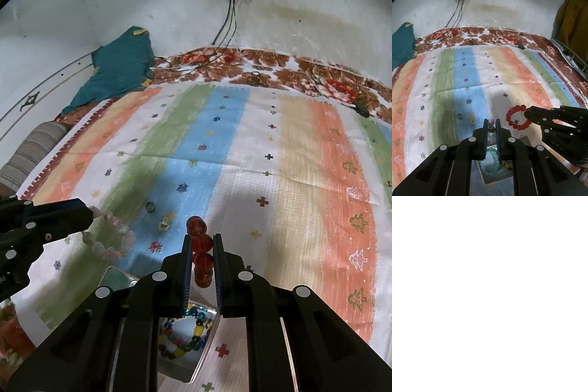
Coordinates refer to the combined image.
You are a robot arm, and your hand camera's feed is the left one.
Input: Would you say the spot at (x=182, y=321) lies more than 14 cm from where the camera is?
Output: Yes
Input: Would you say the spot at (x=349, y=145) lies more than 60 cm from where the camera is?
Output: No
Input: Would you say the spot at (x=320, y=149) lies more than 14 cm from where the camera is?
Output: Yes
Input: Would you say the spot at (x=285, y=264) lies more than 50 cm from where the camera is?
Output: No
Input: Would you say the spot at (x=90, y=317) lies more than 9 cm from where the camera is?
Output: No
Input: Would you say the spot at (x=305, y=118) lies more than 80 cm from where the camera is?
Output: No
